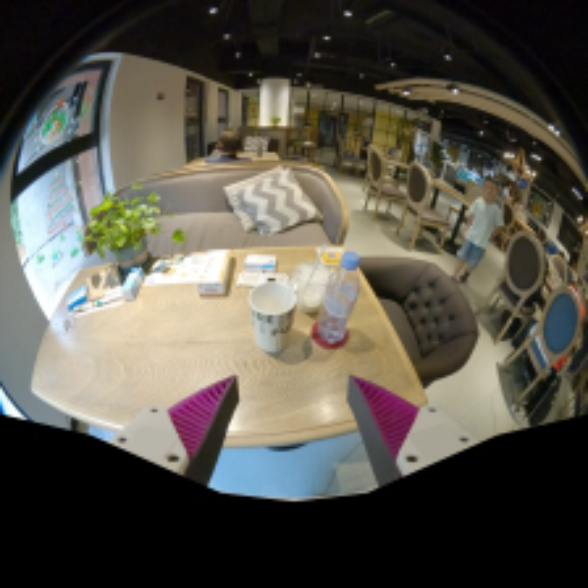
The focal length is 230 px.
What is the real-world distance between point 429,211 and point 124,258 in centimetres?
284.3

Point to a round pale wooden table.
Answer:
(158, 368)

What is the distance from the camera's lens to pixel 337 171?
513.5 cm

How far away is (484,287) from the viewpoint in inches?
77.71

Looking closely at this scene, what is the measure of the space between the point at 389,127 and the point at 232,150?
5.873 m

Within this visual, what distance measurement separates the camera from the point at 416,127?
15.395ft

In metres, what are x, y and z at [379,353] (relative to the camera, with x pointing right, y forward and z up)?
(0.197, 0.502, -0.142)

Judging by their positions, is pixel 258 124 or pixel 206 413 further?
pixel 258 124

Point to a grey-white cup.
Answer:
(274, 318)

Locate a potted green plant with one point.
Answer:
[119, 232]

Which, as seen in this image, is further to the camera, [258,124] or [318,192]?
[258,124]

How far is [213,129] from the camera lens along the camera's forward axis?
141.46 inches

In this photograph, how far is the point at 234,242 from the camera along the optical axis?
1267 millimetres

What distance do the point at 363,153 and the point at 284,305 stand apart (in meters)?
6.684

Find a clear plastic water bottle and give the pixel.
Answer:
(339, 297)

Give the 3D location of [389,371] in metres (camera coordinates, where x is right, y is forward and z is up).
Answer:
(0.212, 0.465, -0.177)

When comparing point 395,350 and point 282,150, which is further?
point 282,150

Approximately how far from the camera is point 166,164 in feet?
7.582

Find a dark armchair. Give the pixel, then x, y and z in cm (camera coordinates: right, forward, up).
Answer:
[429,316], at (56.7, 85.2, -10.0)

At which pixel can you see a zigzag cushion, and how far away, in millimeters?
(269, 200), 1311 millimeters

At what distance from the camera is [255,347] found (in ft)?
1.629

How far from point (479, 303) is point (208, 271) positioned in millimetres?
2404

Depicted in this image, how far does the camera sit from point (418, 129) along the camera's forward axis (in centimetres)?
471.0
